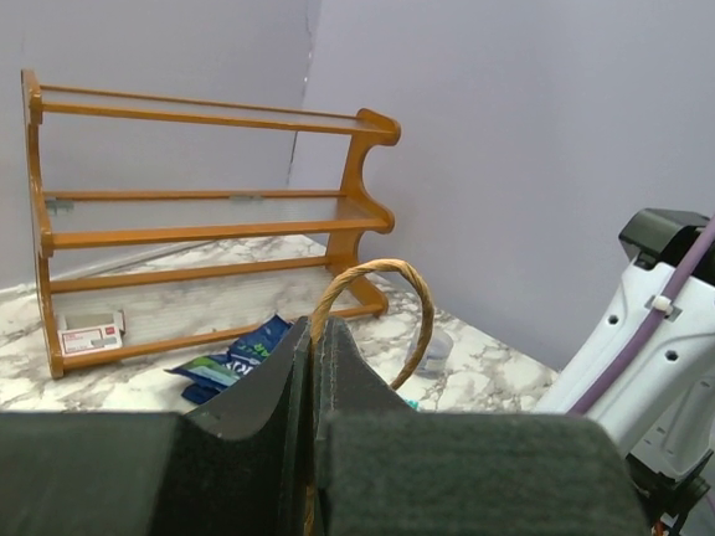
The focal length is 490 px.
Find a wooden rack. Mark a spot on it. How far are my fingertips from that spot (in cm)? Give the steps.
Where the fingertips would meet: pixel (318, 327), depth ≈ 14.9 cm
Wooden rack: pixel (344, 214), depth ≈ 79.8 cm
Forward = object depth - fingertip depth = 79.8 - 14.9 = 64.9 cm
Right of the fingertips ≈ 1.1 cm
Down from the fingertips ≈ -10.5 cm
Straight-line distance = √(forward² + right² + down²) = √(64.9² + 1.1² + (-10.5)²) = 65.8 cm
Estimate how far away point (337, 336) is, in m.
0.121
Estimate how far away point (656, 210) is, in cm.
28.8
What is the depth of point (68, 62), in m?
0.627
